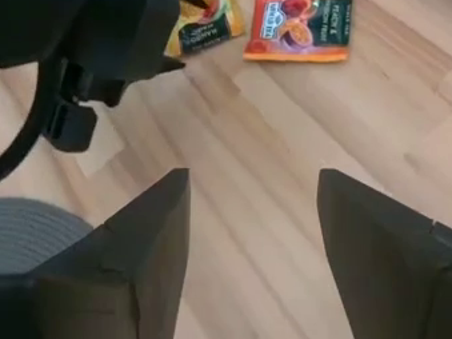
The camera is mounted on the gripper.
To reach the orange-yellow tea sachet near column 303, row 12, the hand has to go right.
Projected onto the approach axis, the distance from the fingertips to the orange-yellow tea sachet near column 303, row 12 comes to 23.5 centimeters.
